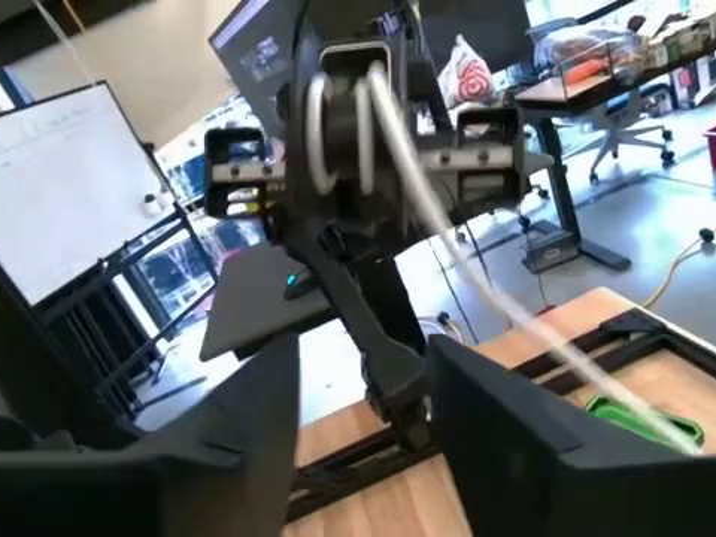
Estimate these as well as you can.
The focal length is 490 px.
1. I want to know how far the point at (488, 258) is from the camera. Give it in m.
2.776 metres
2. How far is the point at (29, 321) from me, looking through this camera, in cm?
50.7 centimetres
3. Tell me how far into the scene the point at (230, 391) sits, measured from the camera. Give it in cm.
7.4 centimetres
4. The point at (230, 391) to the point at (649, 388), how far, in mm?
700 millimetres
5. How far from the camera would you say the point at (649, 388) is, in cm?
64.0 centimetres
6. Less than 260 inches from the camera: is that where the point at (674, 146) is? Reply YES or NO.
YES
